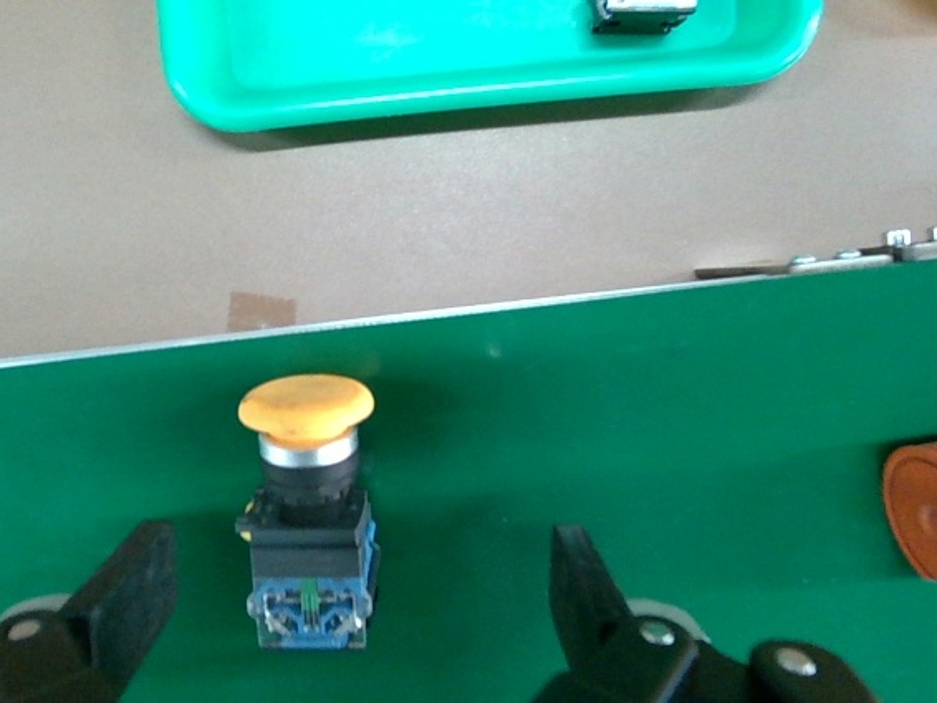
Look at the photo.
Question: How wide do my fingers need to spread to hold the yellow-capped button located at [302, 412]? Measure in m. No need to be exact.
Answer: 0.04

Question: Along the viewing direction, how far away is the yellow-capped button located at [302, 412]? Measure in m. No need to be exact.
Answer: 0.18

